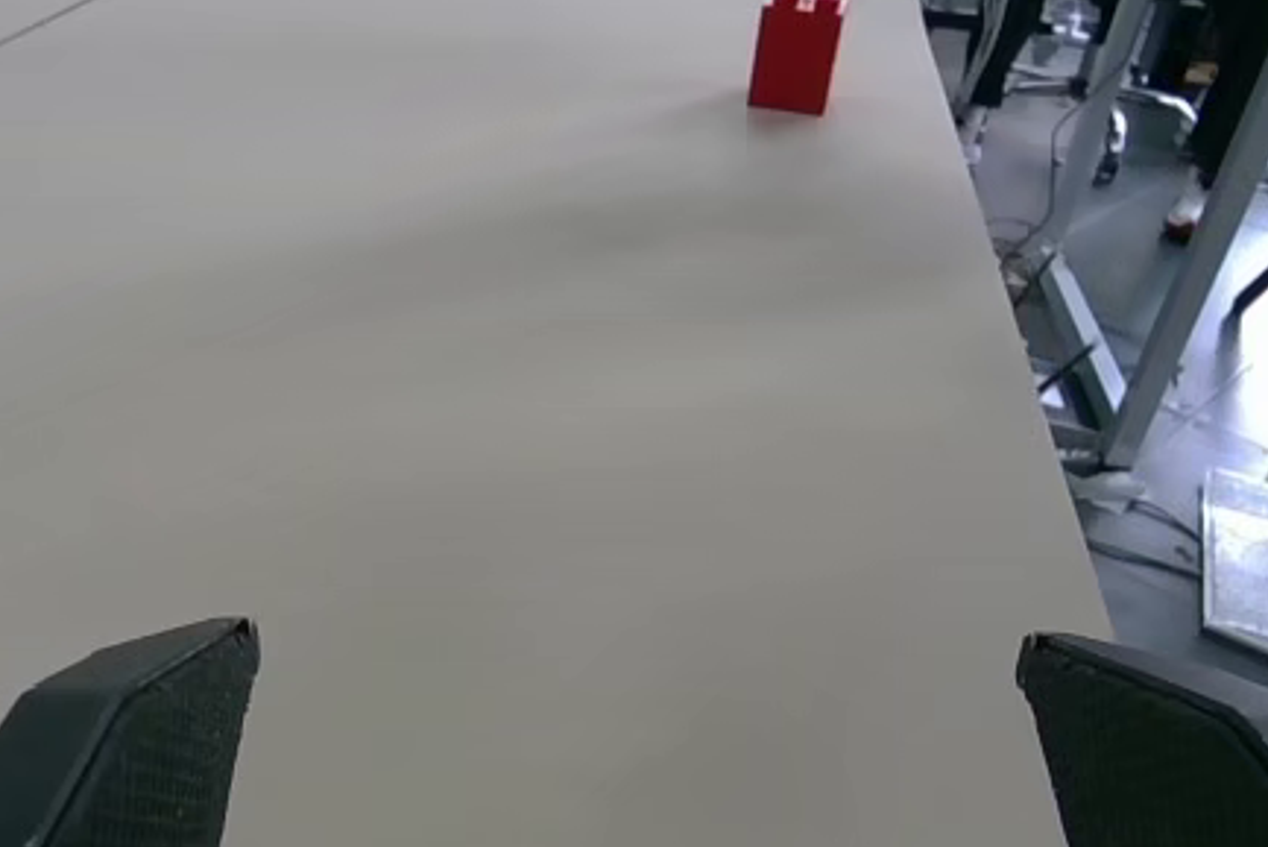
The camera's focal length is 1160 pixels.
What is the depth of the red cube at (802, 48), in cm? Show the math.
Actual span ≈ 3.5 cm
Edges: (755, 41), (836, 53)
Apparent span = √((836 − 755)² + (53 − 41)²) = 82 px
Depth = focal length × actual span / apparent span = 1160 × 3.5 / 82 = 49.5 cm
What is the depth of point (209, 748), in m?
0.091
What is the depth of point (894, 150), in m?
0.459
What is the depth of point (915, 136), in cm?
47.1
